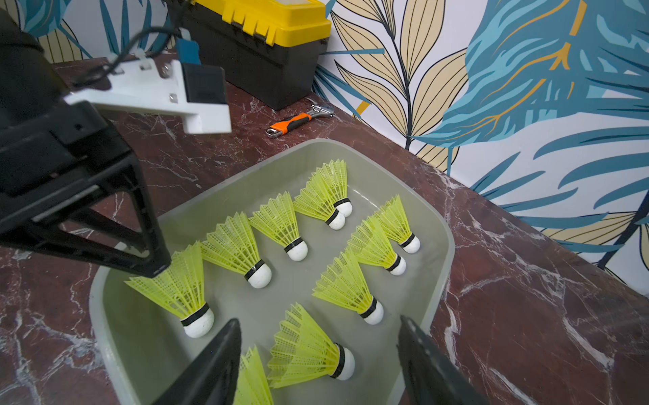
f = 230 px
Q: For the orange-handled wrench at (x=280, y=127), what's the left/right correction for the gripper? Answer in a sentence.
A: I need to move sideways to line up with the orange-handled wrench at (x=280, y=127), and the move is 8.1 centimeters left.
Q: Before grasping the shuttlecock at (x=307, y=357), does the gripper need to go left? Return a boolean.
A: true
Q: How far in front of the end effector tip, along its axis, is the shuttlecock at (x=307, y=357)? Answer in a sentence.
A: The fingertips would draw level with the shuttlecock at (x=307, y=357) after a forward move of 5.5 centimeters.
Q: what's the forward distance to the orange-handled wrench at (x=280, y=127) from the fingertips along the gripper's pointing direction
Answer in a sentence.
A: The gripper's remaining advance to be level with the orange-handled wrench at (x=280, y=127) is 40.7 centimeters.
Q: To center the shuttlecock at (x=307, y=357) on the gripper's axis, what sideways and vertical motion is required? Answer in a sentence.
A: The sideways and vertical offset from the gripper's axis to the shuttlecock at (x=307, y=357) is 1.1 centimeters left and 11.2 centimeters down.
